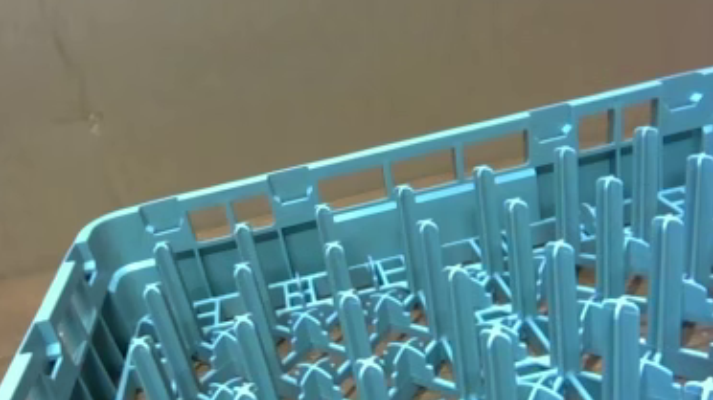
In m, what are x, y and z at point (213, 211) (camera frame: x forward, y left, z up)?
(0.461, 0.109, -0.009)

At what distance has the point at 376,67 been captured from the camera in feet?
1.918

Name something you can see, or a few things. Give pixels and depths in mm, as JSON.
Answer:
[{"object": "grey dish rack", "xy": [439, 381], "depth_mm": 347}, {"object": "cardboard wall", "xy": [250, 14], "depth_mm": 548}]

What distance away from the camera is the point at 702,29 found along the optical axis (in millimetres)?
615

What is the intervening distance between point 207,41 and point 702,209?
0.400 meters

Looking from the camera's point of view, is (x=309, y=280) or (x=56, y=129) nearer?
(x=309, y=280)

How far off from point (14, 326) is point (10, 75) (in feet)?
0.742

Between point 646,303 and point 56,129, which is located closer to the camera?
point 646,303

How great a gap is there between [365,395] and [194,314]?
216 millimetres

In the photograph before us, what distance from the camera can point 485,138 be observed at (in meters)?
0.447

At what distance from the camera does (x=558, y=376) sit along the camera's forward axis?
1.136ft

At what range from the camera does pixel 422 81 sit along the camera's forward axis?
0.596 meters

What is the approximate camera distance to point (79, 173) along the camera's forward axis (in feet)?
1.895

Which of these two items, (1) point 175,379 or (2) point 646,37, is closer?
(1) point 175,379

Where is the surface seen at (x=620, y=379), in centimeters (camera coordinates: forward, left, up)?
(27.9, -11.2, -7.8)

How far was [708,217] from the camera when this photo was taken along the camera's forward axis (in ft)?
1.289

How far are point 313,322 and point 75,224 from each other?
0.323 metres

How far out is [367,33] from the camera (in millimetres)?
571
